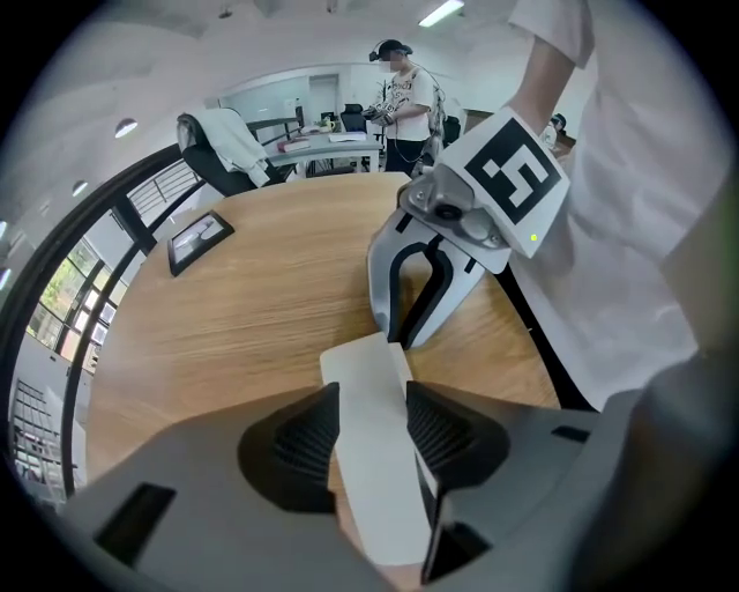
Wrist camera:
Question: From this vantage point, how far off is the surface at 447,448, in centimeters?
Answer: 5.8cm

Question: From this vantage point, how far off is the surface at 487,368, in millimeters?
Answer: 162mm

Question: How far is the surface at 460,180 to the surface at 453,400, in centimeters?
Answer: 12.3cm

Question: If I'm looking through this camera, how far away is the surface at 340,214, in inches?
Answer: 12.4in

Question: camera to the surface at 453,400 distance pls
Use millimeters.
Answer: 68mm

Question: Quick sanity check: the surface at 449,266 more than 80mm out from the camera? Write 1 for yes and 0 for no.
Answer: 1

